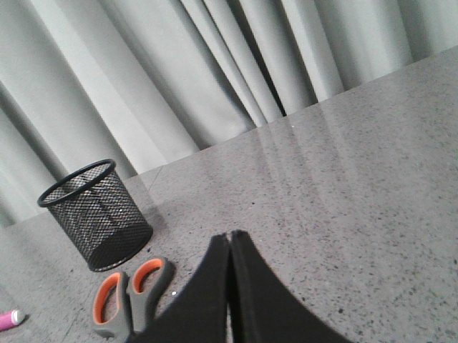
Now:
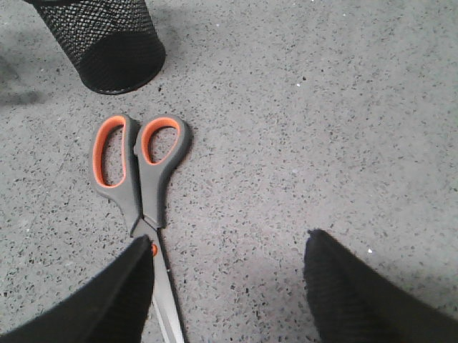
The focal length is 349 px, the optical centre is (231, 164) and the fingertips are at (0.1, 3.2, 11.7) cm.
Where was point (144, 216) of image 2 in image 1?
[135, 332]
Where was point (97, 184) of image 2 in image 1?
[96, 324]
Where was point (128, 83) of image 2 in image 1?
[124, 255]
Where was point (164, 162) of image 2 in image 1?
[150, 287]
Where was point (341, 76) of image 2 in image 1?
[278, 192]
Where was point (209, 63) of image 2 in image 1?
[185, 222]
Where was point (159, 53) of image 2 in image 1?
[148, 229]
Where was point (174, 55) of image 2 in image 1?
[159, 228]
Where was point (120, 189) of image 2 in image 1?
[114, 319]
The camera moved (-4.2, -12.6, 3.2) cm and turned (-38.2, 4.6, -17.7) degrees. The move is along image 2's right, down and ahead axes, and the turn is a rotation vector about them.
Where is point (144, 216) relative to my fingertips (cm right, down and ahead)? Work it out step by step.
In image 1: (135, 332)
Lens distortion: small
With the camera's turn undone = (135, 332) rotated by (38.2, -4.6, 17.7) degrees = (100, 51)
Shift in y = 51 − 216 = -165 px
Pixels from centre = 51 − 164 = -113 px
Depth = (focal length × move down − pixels from centre × move ahead) ÷ shift = (349 × (-12.6) − (-113) × 3.2) ÷ (-165) = (-4397.4 − (-361.6)) ÷ (-165) = -4035.8 ÷ (-165) = 24.5 cm
Right of the camera = (x − centre x) × depth ÷ focal length = (144 − 231) × 24.5 ÷ 349 = -6.1 cm
Down from the camera = (y − centre y) × depth ÷ focal length = (216 − 164) × 24.5 ÷ 349 = 3.7 cm
From the fingertips = (right, down, depth) − fingertips = (-6.1, 3.7, 24.5) − (0.1, 3.2, 11.7) = (-6.2, 0.5, 12.8) cm
Between the fingers? no
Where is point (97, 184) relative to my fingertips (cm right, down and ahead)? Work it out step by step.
In image 1: (96, 324)
Lens distortion: small
With the camera's turn undone = (96, 324) rotated by (38.2, -4.6, 17.7) degrees = (61, 31)
Shift in y = 31 − 184 = -153 px
Pixels from centre = 31 − 164 = -133 px
Depth = (focal length × move down − pixels from centre × move ahead) ÷ shift = (349 × (-12.6) − (-133) × 3.2) ÷ (-153) = (-4397.4 − (-425.6)) ÷ (-153) = -3971.8 ÷ (-153) = 26.0 cm
Right of the camera = (x − centre x) × depth ÷ focal length = (97 − 231) × 26.0 ÷ 349 = -10.0 cm
Down from the camera = (y − centre y) × depth ÷ focal length = (184 − 164) × 26.0 ÷ 349 = 1.5 cm
From the fingertips = (right, down, depth) − fingertips = (-10.0, 1.5, 26.0) − (0.1, 3.2, 11.7) = (-10.1, -1.7, 14.3) cm
Between the fingers? no
